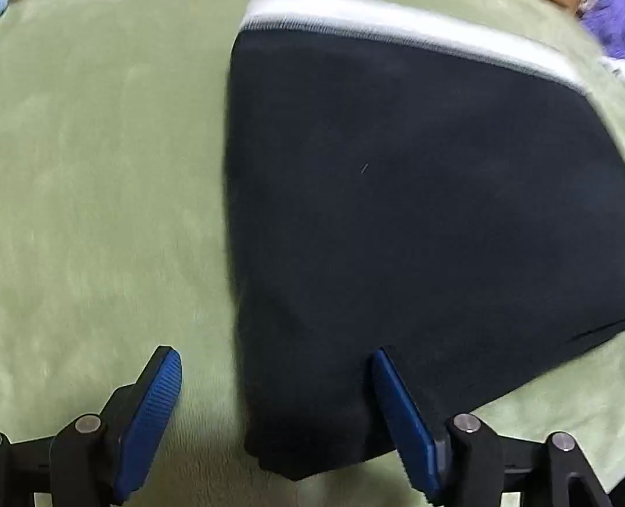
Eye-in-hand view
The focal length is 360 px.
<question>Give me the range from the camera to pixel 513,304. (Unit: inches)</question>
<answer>Approx. 5.9 inches</answer>
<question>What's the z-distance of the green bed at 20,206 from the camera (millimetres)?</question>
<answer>Approx. 151 millimetres</answer>
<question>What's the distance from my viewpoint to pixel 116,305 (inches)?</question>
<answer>Approx. 5.5 inches</answer>
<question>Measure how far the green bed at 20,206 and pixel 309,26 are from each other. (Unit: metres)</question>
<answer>Approx. 0.217 metres</answer>
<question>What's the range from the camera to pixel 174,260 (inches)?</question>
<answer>Approx. 6.1 inches</answer>
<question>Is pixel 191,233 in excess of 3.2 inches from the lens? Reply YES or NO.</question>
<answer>YES</answer>
